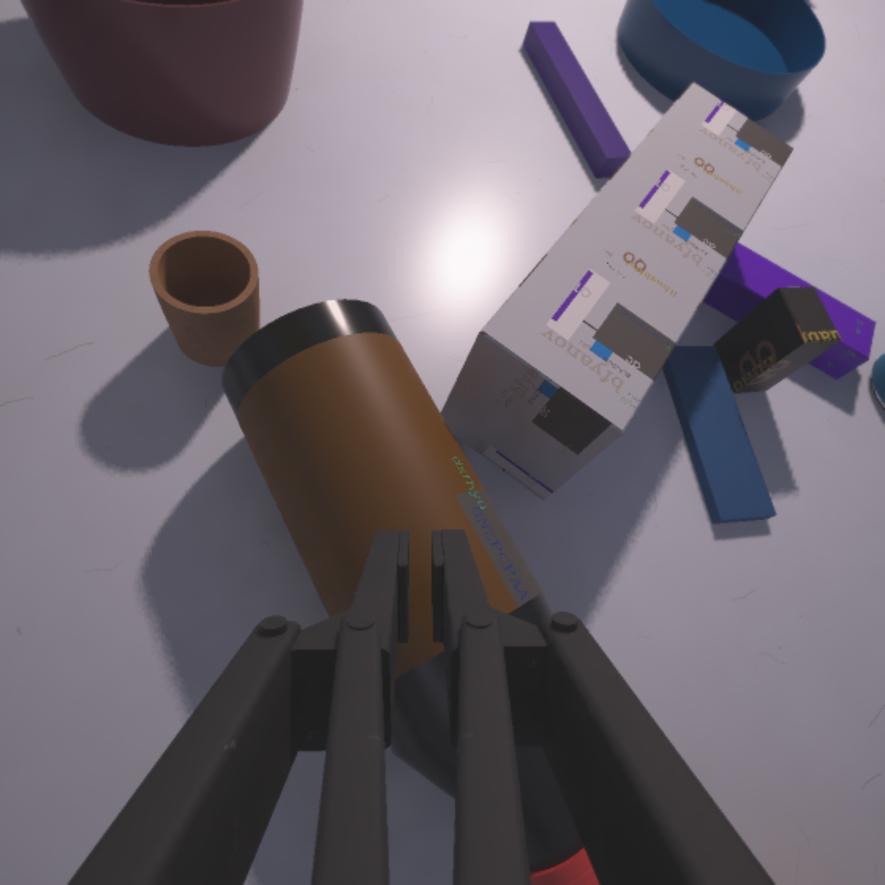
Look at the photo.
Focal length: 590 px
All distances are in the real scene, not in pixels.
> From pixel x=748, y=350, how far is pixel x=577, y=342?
14.2 cm
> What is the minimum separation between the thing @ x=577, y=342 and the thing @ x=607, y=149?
1.5 cm
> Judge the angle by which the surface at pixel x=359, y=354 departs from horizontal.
13°
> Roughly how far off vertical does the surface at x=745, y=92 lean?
4°
